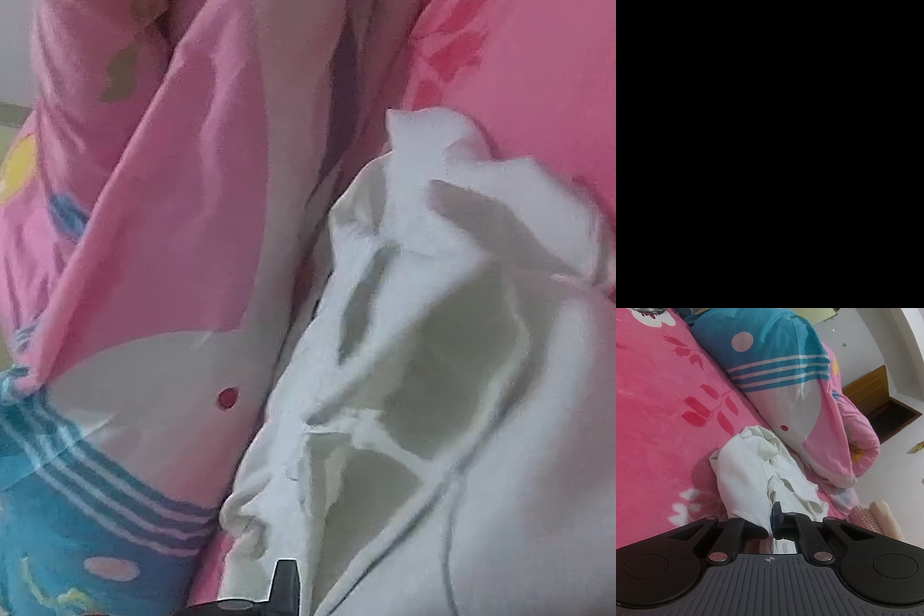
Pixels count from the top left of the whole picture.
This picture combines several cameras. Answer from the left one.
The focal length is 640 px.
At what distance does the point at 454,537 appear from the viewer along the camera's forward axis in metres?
0.073

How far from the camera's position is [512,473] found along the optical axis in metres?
0.075

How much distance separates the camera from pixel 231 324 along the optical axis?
1.519ft

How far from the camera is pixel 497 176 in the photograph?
182 mm

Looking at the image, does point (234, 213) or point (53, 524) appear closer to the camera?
point (234, 213)

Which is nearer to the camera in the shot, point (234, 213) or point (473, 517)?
point (473, 517)

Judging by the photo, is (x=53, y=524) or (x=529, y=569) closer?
(x=529, y=569)

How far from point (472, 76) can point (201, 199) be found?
0.643 feet

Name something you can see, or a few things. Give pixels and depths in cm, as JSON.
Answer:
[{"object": "white shirt", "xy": [500, 435], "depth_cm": 7.9}]

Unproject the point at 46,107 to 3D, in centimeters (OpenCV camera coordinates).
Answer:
(-23.0, -18.7, 53.0)

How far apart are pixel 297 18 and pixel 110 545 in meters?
0.483

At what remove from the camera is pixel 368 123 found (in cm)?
45.1

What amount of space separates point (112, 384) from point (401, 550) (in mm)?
436

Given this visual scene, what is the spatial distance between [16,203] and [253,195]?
447mm

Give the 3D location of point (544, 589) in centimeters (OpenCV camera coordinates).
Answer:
(2.8, 3.2, 6.7)

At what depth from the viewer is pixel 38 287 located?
2.326ft

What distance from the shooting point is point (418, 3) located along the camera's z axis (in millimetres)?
422

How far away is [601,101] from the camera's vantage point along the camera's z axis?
178mm
